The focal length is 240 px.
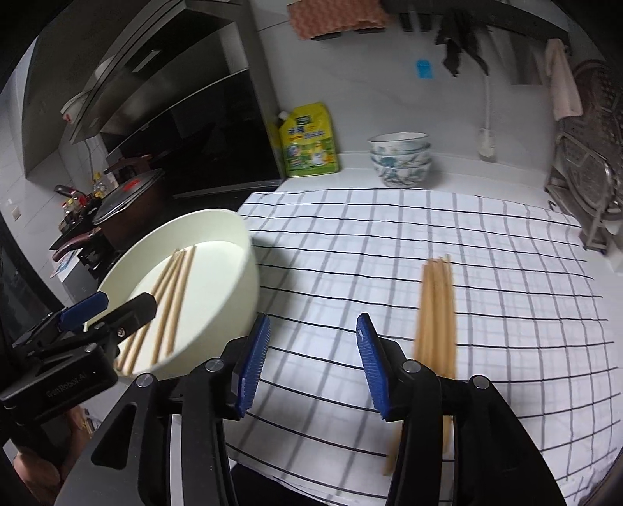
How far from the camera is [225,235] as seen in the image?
0.358 meters

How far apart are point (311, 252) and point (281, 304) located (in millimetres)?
93

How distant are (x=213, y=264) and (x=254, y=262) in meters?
0.100

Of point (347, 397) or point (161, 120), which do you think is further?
point (161, 120)

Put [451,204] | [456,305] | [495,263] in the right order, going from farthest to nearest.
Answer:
[451,204] > [495,263] > [456,305]

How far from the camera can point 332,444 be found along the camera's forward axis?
162 millimetres

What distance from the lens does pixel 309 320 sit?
263mm

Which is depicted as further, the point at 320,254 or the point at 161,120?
the point at 161,120

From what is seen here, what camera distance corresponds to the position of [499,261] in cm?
25.5

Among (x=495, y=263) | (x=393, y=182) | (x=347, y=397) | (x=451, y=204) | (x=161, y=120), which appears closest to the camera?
(x=347, y=397)

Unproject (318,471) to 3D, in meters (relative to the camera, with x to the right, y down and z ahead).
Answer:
(0.004, 0.171, 0.145)

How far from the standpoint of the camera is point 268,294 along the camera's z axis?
30.3cm

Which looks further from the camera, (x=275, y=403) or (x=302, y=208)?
(x=302, y=208)

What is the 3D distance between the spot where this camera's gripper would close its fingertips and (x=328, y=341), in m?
0.118

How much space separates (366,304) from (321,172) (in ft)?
1.255

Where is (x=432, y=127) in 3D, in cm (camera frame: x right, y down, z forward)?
(25.5, -29.5, 40.3)

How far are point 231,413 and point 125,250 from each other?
480 mm

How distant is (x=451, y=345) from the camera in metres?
0.199

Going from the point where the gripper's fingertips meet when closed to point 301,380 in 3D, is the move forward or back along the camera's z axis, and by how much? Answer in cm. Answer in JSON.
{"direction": "forward", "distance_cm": 8.3}

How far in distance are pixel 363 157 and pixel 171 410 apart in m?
0.562

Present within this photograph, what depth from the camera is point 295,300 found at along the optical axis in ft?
0.945

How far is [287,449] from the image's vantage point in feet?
0.531

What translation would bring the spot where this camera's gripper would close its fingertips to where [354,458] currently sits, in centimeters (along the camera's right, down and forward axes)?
(3.3, 12.3, 2.0)

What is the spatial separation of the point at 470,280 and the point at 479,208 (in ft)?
0.499

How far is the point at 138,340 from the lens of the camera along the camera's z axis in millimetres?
253

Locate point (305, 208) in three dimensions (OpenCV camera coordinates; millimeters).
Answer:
(-15, -103, 425)

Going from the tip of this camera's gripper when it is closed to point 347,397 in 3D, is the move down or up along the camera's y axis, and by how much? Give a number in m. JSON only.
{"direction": "down", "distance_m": 0.083}
